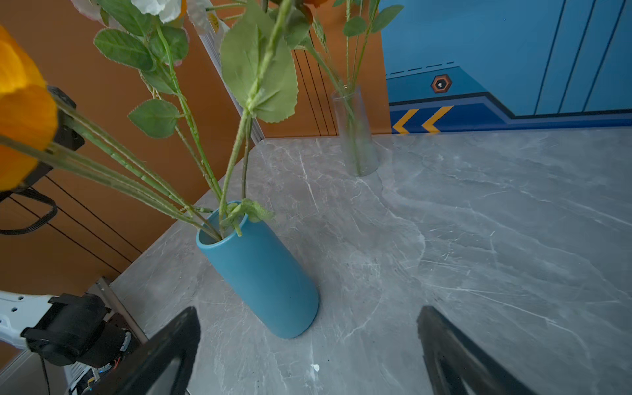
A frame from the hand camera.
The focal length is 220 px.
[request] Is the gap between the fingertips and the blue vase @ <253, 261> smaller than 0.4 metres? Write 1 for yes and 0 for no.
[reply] 1
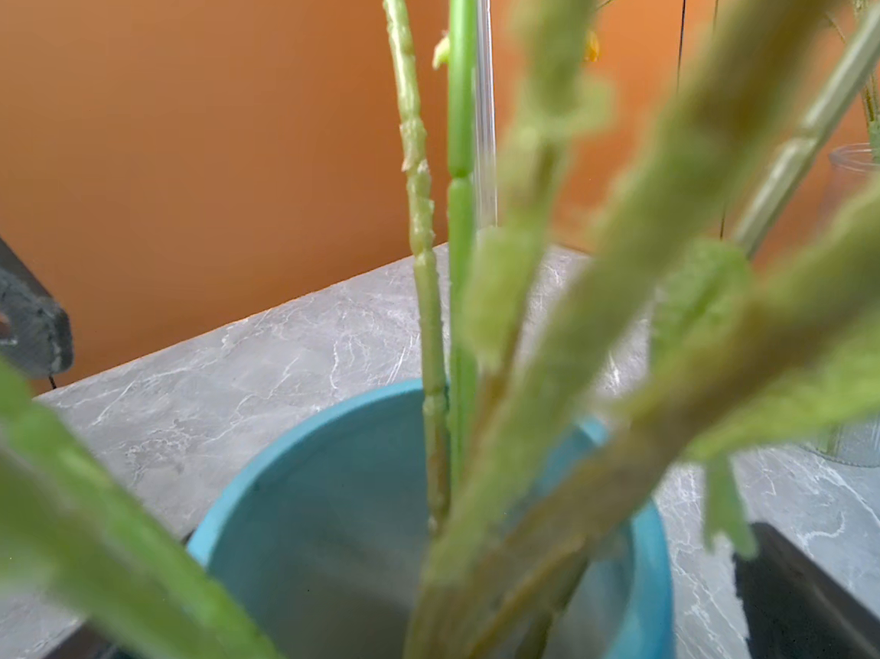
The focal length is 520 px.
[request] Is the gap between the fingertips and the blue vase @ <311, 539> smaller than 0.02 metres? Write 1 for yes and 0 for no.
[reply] 0
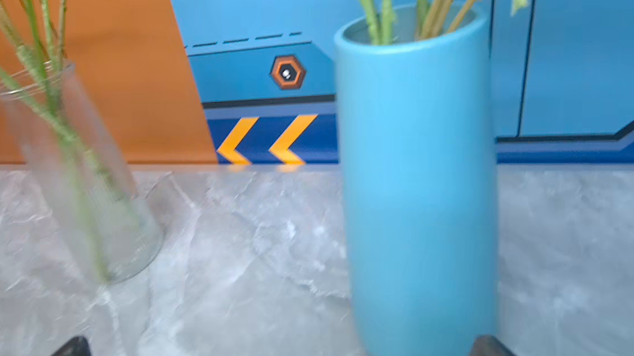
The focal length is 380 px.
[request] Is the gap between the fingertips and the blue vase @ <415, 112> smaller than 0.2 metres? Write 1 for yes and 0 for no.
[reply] 1
